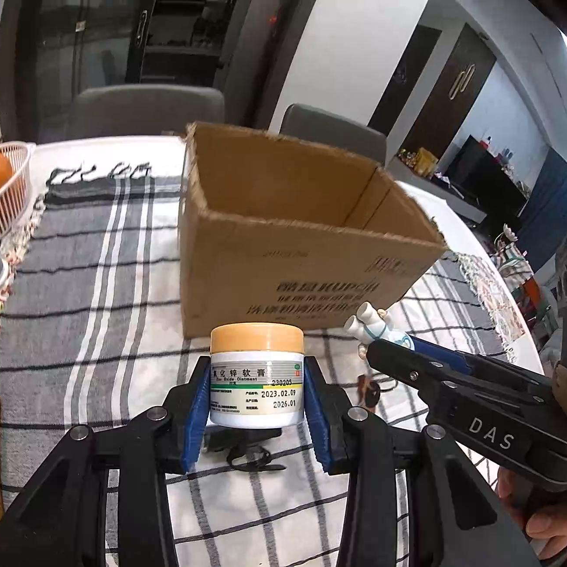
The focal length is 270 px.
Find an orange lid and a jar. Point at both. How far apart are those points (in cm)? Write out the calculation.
Orange lid: at (233, 337), depth ≈ 9.8 cm
Jar: at (255, 359), depth ≈ 9.4 cm
Offset across the image ≈ 1.1 cm
Depth offset = 9.8 - 9.4 = 0.4 cm
Distance = √(offset across the image² + depth offset²) = √(1.1² + 0.4²) = 1.2 cm
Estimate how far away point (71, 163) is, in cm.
36.9
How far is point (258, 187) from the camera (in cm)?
28.5
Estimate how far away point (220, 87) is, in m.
1.186
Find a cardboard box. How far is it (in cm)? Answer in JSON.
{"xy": [294, 231], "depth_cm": 15.4}
